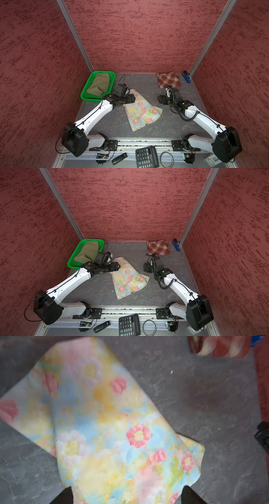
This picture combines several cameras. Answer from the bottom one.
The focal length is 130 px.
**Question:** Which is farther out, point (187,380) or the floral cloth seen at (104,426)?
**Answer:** point (187,380)

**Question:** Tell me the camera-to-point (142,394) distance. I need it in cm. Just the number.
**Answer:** 26.0

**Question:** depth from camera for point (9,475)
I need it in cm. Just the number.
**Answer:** 18.4

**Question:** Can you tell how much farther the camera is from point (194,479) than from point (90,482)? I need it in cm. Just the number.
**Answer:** 11.2

